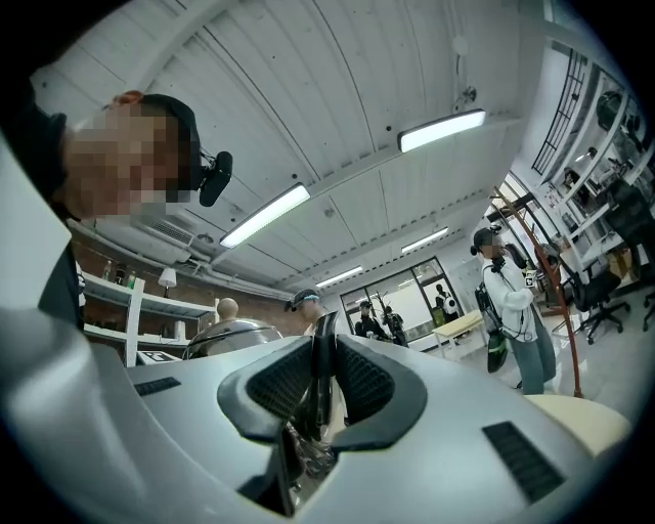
[request] What's the depth to the spot at pixel (191, 207)?
[reply] ~150 centimetres
[request] What's the camera depth reading for the spot at pixel (290, 173)?
[reply] ~159 centimetres
[request] Where along the depth axis is the spot at pixel (426, 329), counting from the camera?
[reply] ~391 centimetres
